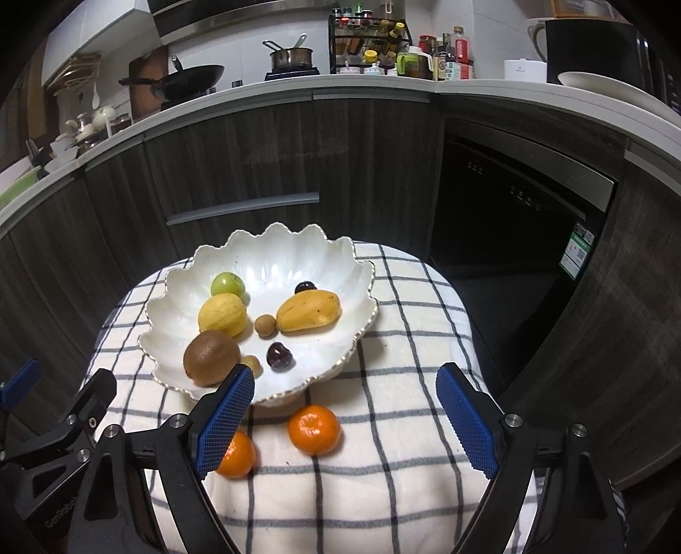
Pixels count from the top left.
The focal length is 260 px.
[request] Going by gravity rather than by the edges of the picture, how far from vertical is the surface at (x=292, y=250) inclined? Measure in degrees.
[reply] 35
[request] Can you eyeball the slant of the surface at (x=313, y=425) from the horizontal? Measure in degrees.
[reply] 3
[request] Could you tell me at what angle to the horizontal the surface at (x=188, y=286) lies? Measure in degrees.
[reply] 56
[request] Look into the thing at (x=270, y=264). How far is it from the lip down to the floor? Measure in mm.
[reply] 61
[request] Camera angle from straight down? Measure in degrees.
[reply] 52
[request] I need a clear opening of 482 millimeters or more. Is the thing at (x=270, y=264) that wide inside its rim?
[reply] No
